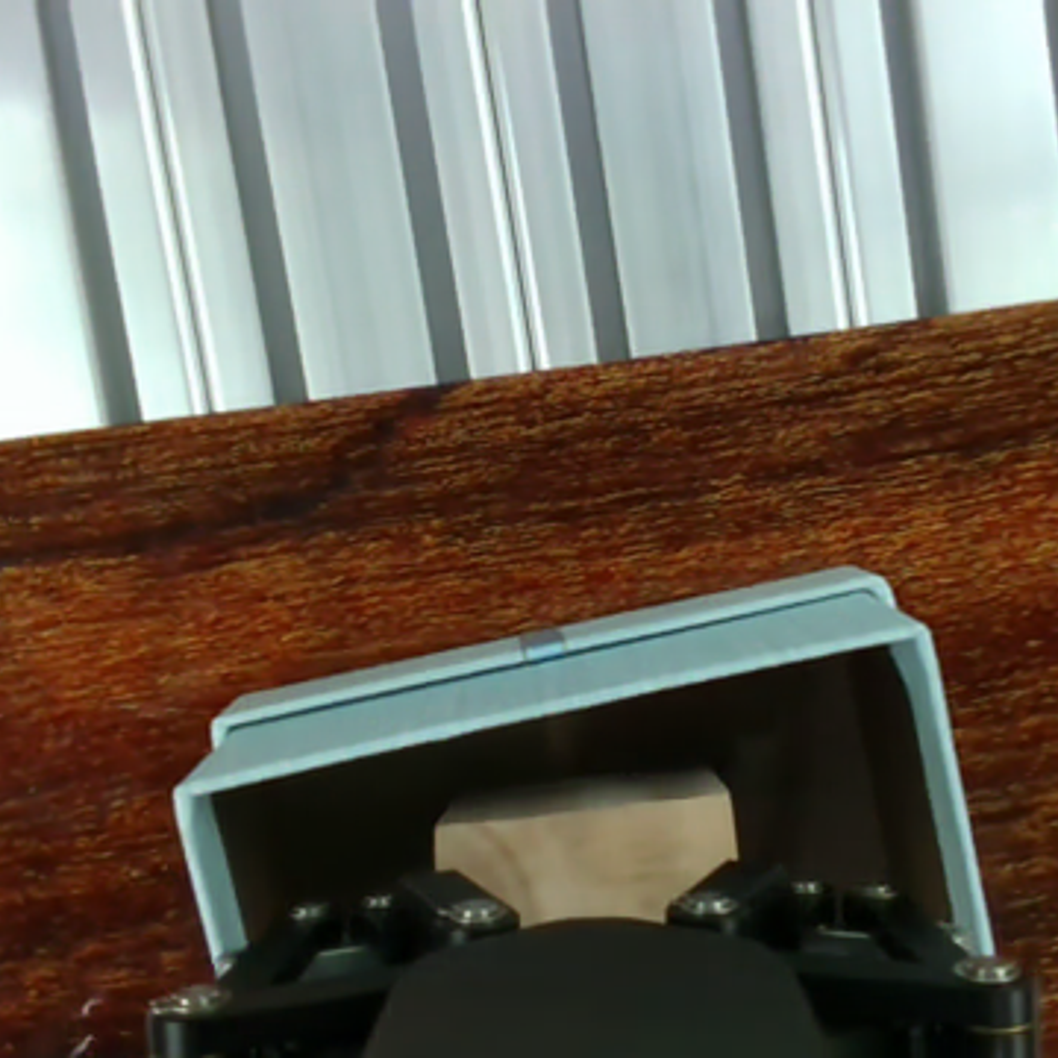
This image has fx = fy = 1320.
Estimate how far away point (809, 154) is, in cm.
32.8
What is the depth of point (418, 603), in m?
0.331
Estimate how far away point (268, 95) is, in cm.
32.3
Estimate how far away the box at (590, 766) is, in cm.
25.7
